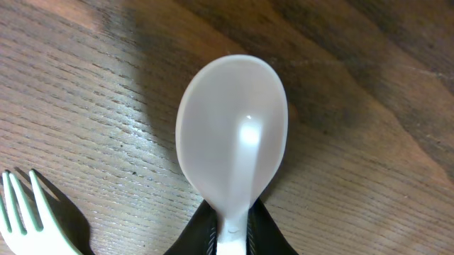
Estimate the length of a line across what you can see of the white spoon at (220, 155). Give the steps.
Real span: about 3.6 cm
Endpoints: (177, 155), (282, 155)
Span in the image = 282 - 177 = 105 px
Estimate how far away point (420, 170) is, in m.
0.09
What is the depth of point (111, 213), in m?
0.10
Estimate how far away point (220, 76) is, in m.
0.06
